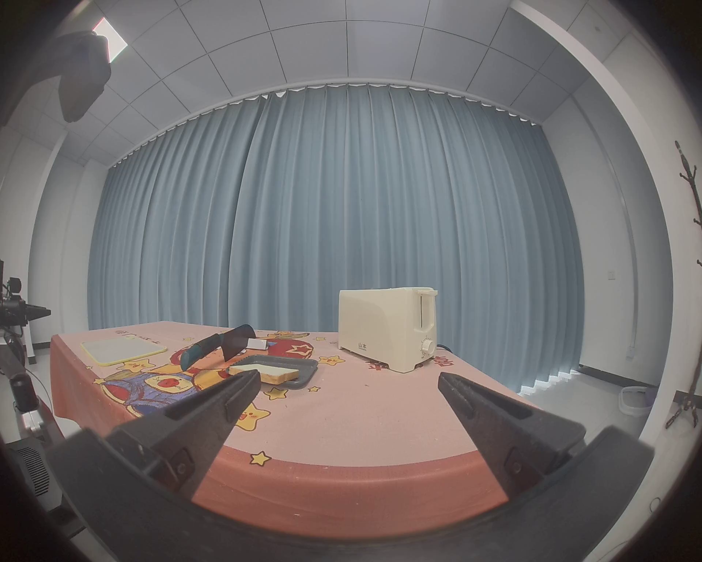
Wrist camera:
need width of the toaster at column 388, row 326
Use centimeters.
15.0 centimeters

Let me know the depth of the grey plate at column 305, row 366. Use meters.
0.360 meters

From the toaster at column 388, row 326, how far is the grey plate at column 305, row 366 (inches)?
7.3 inches

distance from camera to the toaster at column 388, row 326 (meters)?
0.360 meters

